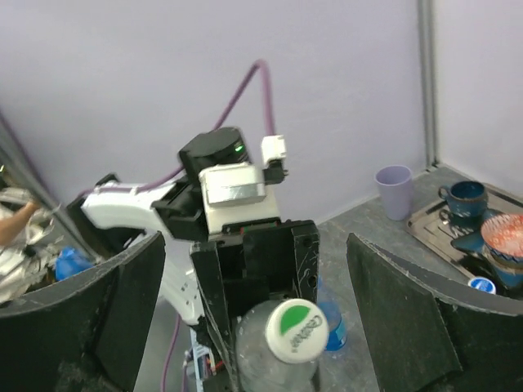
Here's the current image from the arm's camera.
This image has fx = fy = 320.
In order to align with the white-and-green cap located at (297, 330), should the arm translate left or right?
Right.
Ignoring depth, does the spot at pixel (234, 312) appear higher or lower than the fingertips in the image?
Lower.
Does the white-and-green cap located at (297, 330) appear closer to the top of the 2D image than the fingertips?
No.
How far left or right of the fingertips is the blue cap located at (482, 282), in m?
0.295 metres to the right.
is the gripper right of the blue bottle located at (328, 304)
No.
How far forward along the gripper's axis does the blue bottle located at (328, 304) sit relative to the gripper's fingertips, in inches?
Approx. 5.1 inches.
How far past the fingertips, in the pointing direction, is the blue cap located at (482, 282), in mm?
Approx. 101 millimetres.
